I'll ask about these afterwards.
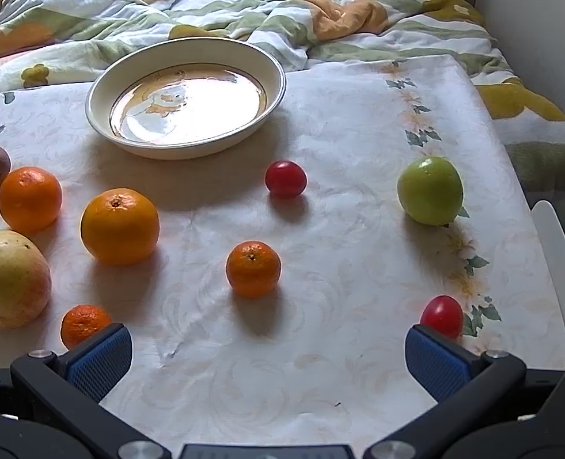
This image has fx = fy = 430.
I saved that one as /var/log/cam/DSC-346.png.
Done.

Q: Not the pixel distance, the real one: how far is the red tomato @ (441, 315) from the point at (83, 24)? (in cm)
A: roughly 101.4 centimetres
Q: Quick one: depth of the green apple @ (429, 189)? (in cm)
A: Depth: 30.5 centimetres.
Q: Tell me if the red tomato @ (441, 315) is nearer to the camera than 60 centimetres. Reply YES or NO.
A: YES.
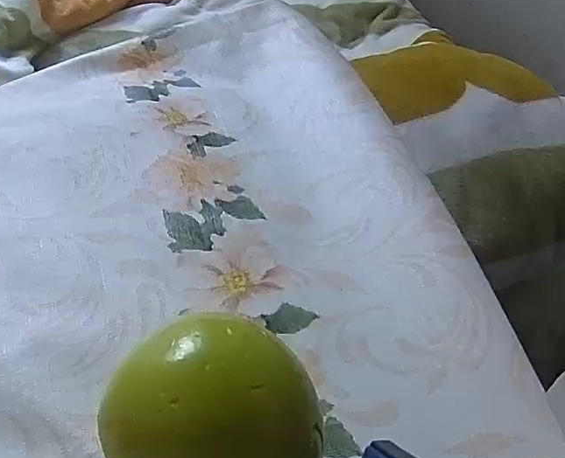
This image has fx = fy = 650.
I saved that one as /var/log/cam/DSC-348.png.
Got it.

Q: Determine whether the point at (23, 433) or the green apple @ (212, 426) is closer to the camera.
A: Closer: the green apple @ (212, 426)
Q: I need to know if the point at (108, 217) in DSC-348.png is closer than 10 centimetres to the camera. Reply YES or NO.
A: NO.
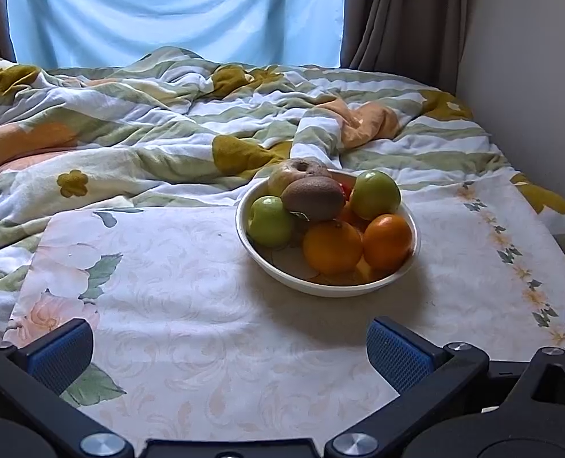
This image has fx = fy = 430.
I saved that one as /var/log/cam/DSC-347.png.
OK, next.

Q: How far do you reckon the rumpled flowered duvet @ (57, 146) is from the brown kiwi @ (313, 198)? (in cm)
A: Around 74.5 centimetres, point to point.
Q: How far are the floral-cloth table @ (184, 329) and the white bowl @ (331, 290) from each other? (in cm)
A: Estimated: 13.7 centimetres.
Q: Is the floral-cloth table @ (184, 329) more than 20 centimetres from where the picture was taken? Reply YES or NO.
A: YES.
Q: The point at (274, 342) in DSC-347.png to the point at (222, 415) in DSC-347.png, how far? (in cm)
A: About 8.3 centimetres.
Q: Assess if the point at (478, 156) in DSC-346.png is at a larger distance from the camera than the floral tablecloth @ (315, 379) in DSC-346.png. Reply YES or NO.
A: YES.
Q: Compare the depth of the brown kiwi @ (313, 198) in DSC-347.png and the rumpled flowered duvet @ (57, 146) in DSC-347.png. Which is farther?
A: Looks like the rumpled flowered duvet.
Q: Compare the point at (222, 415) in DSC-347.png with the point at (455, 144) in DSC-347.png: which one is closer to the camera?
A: It's the point at (222, 415) in DSC-347.png.
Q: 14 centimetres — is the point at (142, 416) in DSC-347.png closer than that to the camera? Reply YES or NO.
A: NO.
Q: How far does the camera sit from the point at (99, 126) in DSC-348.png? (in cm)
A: The point at (99, 126) in DSC-348.png sits about 27.5 centimetres away.
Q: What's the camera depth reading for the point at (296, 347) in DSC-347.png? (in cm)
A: It's about 36.7 centimetres away.
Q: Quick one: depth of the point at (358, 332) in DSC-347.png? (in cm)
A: Depth: 38.4 centimetres.
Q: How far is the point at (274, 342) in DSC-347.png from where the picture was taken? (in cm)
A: That's 36.9 centimetres.
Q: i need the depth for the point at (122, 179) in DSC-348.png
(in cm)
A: Looks like 25.1 centimetres.
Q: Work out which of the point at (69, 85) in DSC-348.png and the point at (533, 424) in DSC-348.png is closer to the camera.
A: That would be the point at (533, 424) in DSC-348.png.
